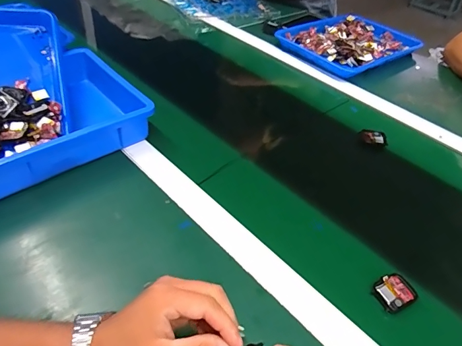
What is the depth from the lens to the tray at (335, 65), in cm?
91.6
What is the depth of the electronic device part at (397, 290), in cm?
42.9
